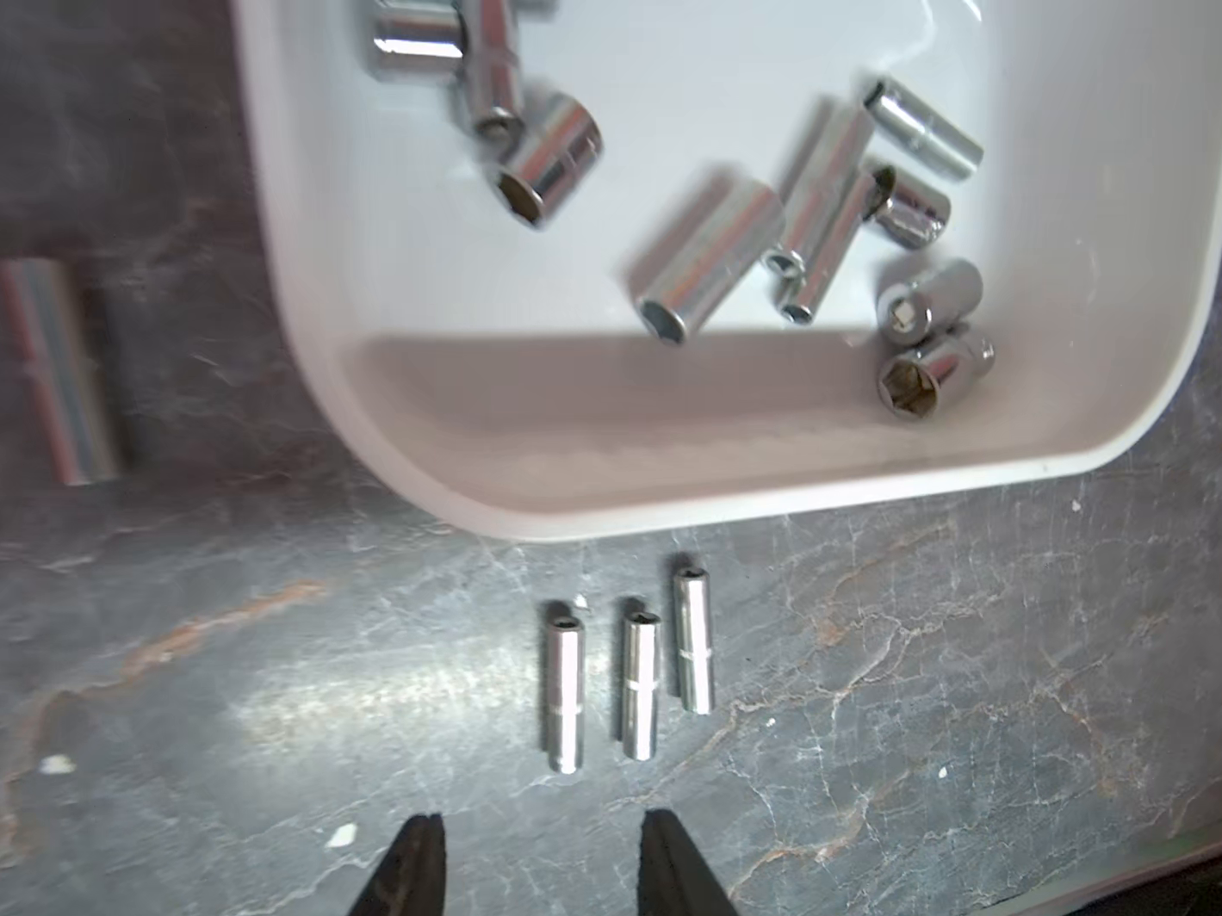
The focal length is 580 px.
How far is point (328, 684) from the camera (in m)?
0.174
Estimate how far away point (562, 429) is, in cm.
17.8
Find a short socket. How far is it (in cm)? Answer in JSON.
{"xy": [933, 374], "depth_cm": 19.5}
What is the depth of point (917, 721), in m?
0.249
